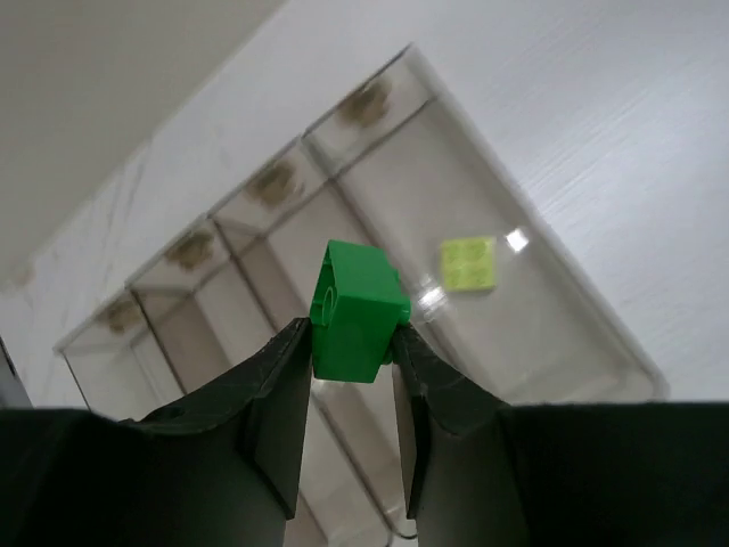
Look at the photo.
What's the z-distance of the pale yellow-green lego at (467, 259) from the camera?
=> 27.4 centimeters
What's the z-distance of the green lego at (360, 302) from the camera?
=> 11.8 centimeters
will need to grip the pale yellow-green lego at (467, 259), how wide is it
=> 3.2 centimeters
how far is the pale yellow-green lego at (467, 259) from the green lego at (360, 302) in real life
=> 17.0 centimeters
